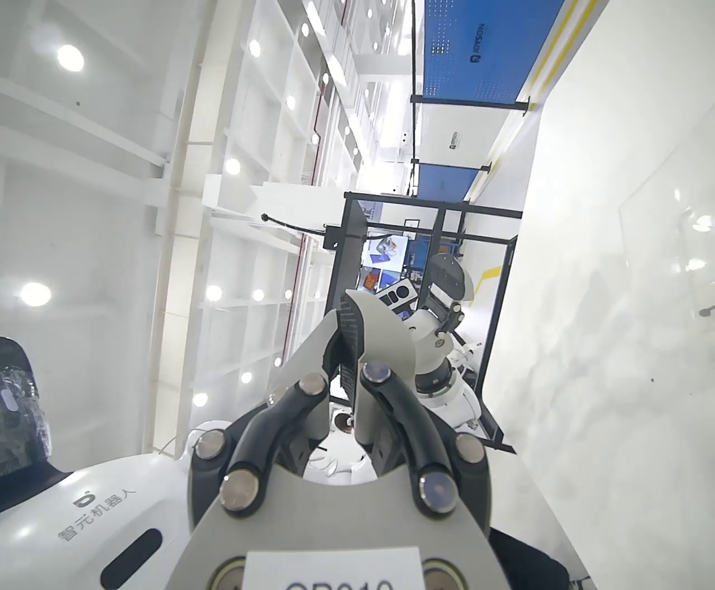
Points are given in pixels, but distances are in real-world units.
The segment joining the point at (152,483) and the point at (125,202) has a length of 334 centimetres.
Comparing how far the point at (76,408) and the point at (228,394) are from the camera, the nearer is the point at (76,408).
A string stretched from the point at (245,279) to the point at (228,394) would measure 185 centimetres.
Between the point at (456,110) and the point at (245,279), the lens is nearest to the point at (456,110).
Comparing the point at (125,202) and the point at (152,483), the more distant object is the point at (125,202).
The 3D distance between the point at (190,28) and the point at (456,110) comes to 333 centimetres.
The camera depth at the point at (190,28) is 270 centimetres.
